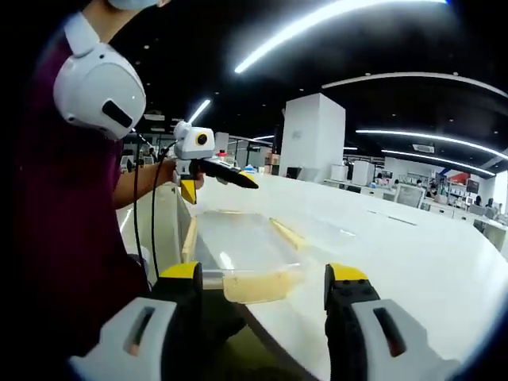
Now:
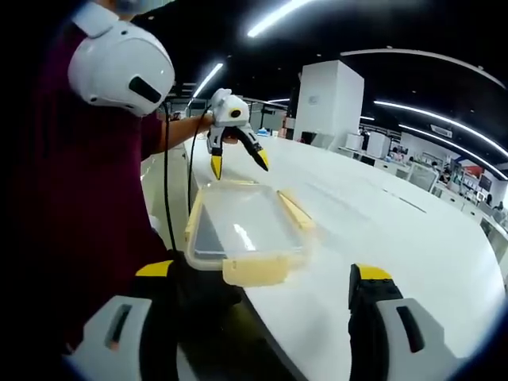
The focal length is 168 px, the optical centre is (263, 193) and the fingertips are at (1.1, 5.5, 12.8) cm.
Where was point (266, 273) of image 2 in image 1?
[267, 288]
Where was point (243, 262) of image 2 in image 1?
[243, 278]
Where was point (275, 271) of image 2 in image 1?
[276, 287]
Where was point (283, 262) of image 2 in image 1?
[283, 277]
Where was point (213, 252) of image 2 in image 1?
[212, 271]
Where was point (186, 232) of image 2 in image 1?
[183, 253]
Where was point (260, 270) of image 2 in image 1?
[261, 285]
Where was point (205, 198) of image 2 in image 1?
[199, 225]
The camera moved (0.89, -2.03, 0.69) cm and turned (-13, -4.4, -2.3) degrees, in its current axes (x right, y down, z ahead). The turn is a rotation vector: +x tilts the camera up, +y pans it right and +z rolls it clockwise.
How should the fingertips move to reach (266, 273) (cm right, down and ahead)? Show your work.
Match in image 1: (267, 288)
Lens distortion: too large to triangulate
Depth ≈ 13.9 cm
Right of the camera ≈ 0.2 cm
Down from the camera ≈ 7.2 cm
From the fingertips = (right, down, depth) - fingertips = (0.2, 7.2, 13.9) - (1.1, 5.5, 12.8) = (-0.9, 1.7, 1.1) cm
Between the fingers? maybe
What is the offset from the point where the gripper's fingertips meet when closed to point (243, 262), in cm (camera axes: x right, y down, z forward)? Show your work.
Match in image 1: (243, 278)
Lens distortion: too large to triangulate
Depth ≈ 13.8 cm
Right of the camera ≈ -1.8 cm
Down from the camera ≈ 6.1 cm
From the fingertips = (right, down, depth) - fingertips = (-1.8, 6.1, 13.8) - (1.1, 5.5, 12.8) = (-2.9, 0.6, 1.0) cm
Between the fingers? maybe
